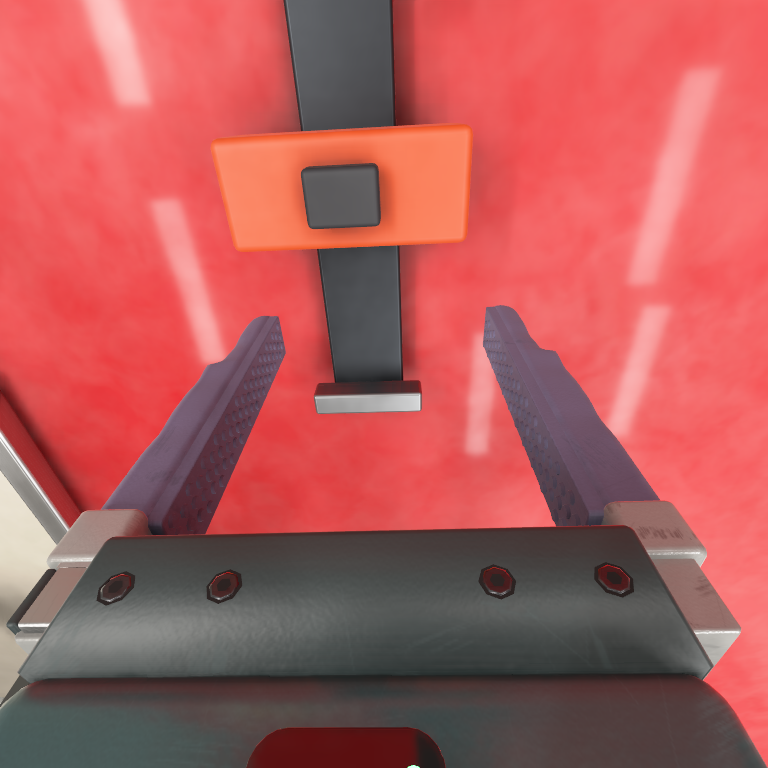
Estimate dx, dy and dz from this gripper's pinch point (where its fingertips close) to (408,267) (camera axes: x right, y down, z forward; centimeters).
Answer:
(2.0, -7.0, 16.0)

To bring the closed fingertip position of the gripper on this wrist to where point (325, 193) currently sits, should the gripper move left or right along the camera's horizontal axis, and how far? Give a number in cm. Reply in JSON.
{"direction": "left", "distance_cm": 3.0}

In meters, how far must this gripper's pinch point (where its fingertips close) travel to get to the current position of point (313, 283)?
0.188

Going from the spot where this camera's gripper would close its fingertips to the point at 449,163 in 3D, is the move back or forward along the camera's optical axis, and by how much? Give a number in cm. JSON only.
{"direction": "forward", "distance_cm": 5.4}

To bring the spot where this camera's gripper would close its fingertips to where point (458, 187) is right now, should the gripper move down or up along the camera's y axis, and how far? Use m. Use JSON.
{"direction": "up", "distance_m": 0.086}

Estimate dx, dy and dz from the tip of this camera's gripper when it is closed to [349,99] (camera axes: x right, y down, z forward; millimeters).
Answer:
(-20, -149, 82)

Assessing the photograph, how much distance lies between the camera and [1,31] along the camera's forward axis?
0.832 ft

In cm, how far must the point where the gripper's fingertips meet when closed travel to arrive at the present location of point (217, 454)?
8.5

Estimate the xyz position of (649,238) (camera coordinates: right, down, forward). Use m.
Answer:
(0.199, -0.109, 0.311)

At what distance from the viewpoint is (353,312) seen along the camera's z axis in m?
0.324

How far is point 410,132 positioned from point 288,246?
0.091 meters

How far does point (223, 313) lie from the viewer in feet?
1.154

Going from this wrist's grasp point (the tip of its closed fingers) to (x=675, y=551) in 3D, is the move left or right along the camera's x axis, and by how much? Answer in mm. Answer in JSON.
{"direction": "right", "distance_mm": 48}

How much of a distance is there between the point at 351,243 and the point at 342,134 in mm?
55

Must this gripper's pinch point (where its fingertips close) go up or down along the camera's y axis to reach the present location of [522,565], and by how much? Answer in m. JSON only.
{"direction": "down", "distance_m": 0.046}

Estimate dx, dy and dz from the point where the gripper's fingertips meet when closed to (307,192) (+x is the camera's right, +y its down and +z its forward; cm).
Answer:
(-3.9, -7.8, 4.9)

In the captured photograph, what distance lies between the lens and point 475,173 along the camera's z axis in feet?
0.950

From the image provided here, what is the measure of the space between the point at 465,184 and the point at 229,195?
5.14 inches

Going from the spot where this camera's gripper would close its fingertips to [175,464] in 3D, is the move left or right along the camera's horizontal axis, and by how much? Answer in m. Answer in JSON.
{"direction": "left", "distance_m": 0.046}

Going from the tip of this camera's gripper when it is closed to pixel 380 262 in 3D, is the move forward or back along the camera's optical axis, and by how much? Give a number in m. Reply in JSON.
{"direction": "forward", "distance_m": 0.135}
